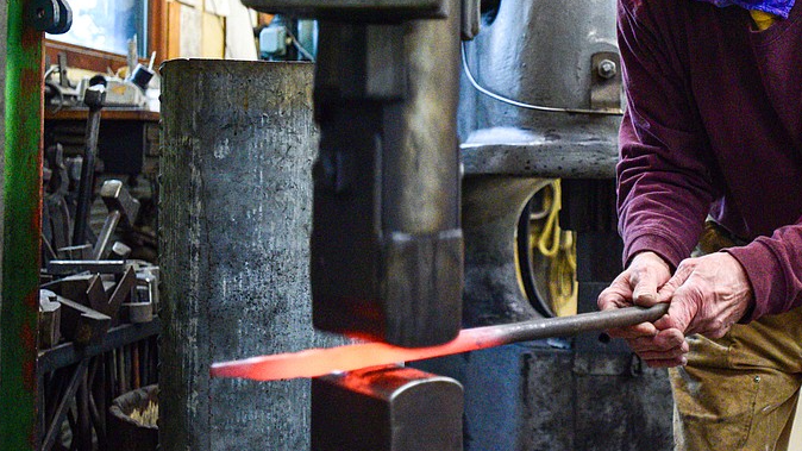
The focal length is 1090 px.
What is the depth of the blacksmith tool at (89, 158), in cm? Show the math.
Edges: (97, 74), (75, 244)
True size parallel to the image plane ≈ 39.4 cm
Size in pixels = √((97 - 75)² + (244 - 74)²) = 171 px
Depth = focal length × true size / size in pixels = 1090 × 39.4 / 171 = 251.1 cm
